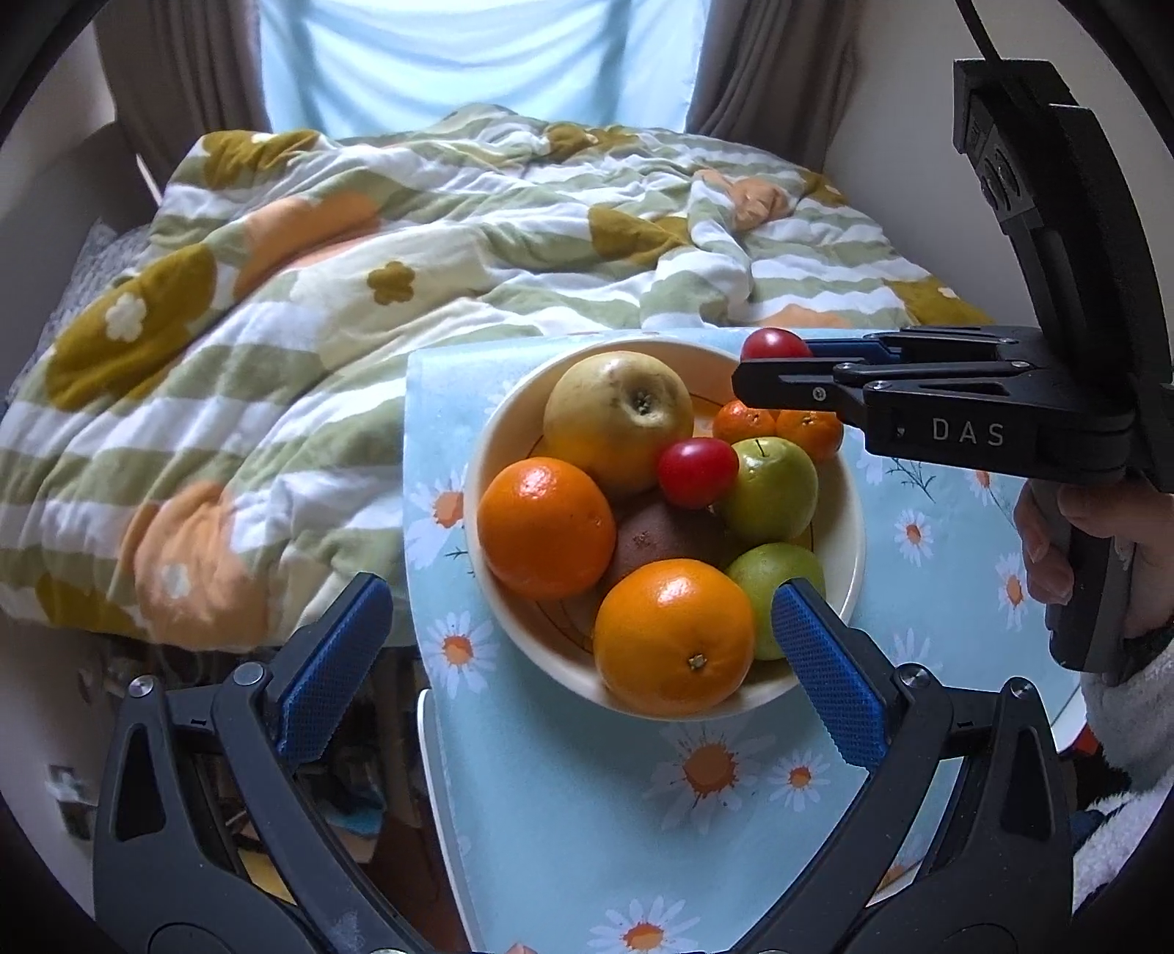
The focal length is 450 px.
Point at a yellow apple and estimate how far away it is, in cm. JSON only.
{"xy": [617, 409], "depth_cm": 18.6}
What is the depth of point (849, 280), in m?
0.687
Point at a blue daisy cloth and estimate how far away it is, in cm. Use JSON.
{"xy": [601, 833], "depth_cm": 14.7}
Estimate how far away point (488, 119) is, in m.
0.856
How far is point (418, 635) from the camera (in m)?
0.185
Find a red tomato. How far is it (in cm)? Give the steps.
Position in the image: (698, 468)
Opposite edges: (698, 437), (698, 508)
Span in the image = 508 − 437 = 71 px
Physical span ≈ 2.9 cm
Distance = focal length × physical span / span in the image = 450 × 2.9 / 71 = 18.4 cm
